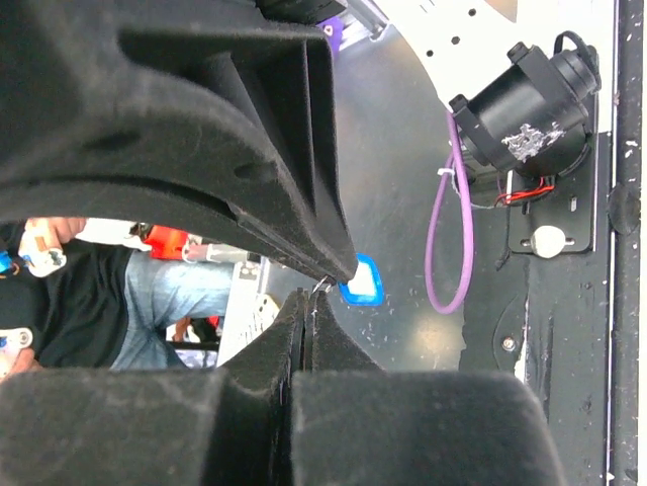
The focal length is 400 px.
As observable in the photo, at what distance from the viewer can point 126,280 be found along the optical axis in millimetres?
947

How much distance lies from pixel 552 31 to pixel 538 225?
0.210m

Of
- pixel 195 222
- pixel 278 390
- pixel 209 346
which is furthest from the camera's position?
pixel 209 346

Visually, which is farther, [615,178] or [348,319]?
[348,319]

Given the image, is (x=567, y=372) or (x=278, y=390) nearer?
(x=278, y=390)

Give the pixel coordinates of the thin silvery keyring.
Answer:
(322, 286)

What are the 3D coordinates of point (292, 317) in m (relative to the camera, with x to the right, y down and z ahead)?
(-0.010, 0.021, 0.113)

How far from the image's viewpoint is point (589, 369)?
0.321m

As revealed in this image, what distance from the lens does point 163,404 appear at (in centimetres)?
3.2

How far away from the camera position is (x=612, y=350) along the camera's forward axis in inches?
12.37

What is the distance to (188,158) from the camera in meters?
0.060

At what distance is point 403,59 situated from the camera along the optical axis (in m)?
0.556

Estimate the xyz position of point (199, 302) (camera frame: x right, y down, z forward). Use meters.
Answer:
(-0.283, 0.127, 0.887)

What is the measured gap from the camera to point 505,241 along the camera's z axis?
1.288 ft

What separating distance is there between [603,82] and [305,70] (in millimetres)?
387

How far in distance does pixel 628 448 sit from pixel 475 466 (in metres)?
0.368

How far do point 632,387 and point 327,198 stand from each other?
12.35 inches

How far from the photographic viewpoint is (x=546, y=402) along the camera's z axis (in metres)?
0.338
